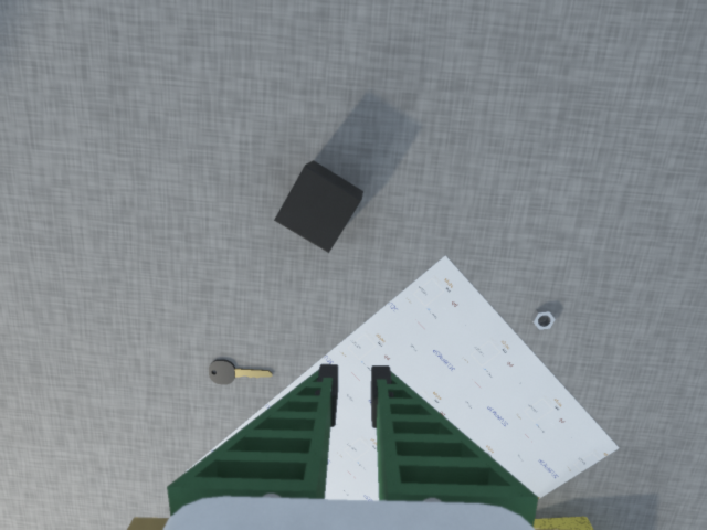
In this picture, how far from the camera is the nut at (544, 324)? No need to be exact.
321 millimetres
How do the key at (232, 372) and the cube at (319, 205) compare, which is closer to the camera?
the cube
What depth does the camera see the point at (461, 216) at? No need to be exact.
305 millimetres
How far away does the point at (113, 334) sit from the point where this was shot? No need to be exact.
343 millimetres
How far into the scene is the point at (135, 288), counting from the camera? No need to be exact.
331 millimetres
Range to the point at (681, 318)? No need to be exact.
319 millimetres
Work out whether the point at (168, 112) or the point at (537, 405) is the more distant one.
the point at (537, 405)
